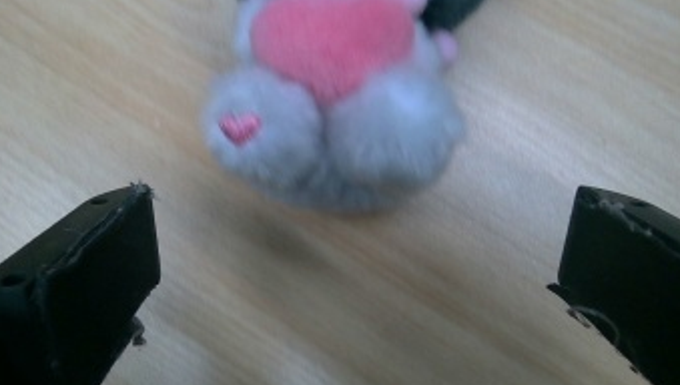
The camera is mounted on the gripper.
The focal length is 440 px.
[request] Say the depth of the spot at pixel [494, 257]. Answer in meters. Answer in a sentence.
[reply] The distance between the lens and the spot at pixel [494, 257] is 0.126 m.
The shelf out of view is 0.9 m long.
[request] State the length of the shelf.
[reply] 0.9 m
[request] How far away does the toy @ [340, 77] sit from the point where this was shot (meters)? Answer in a sentence.
[reply] The image puts the toy @ [340, 77] at a depth of 0.080 m.
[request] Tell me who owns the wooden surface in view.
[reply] Can't tell from the photo
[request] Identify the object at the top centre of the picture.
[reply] It is a fuzzy grey and pink plush toy.
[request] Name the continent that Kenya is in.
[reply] Africa
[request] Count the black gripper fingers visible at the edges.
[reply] Two
